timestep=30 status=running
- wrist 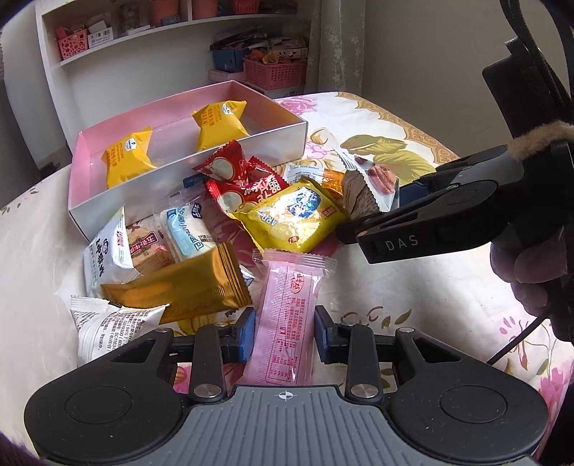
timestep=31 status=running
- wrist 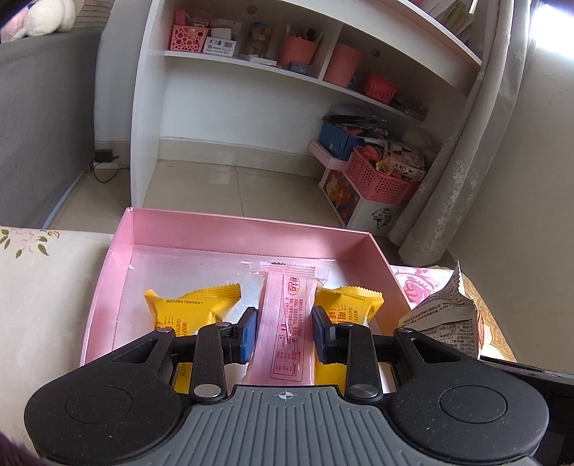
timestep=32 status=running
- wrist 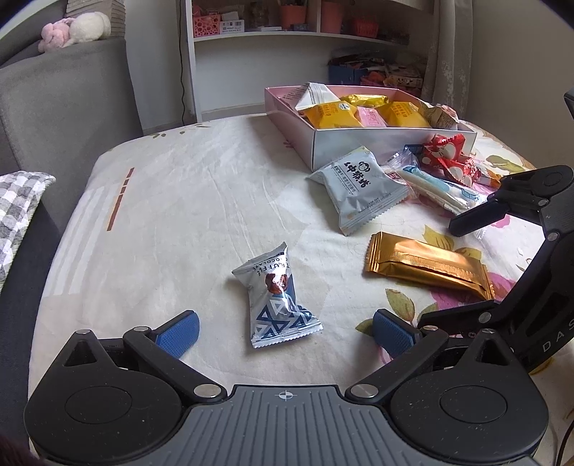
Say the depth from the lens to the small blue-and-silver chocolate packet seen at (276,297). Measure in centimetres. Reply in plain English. Depth: 14.5 cm.
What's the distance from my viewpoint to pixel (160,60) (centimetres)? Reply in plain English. I'd say 77.2 cm.
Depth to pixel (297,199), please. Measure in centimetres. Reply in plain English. Depth: 23.3 cm.
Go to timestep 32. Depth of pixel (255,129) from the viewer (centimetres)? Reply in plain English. It's roughly 33.9 cm from the lens.
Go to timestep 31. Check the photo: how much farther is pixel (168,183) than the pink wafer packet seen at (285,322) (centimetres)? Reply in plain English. By about 73.4 cm.
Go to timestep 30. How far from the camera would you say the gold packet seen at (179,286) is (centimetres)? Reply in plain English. About 15.8 cm.
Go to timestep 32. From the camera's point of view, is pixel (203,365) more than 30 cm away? no
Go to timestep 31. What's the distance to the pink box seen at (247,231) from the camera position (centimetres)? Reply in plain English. I'd say 25.6 cm.
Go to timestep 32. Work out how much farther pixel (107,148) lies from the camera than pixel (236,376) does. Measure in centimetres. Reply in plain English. Around 39.7 cm deeper.
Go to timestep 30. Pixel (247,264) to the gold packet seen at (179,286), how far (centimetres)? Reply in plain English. I get 6.0 cm.
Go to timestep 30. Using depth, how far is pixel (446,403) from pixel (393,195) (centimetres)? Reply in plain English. My estimate is 15.6 cm.
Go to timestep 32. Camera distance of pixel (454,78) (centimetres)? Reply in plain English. It's about 70.4 cm away.
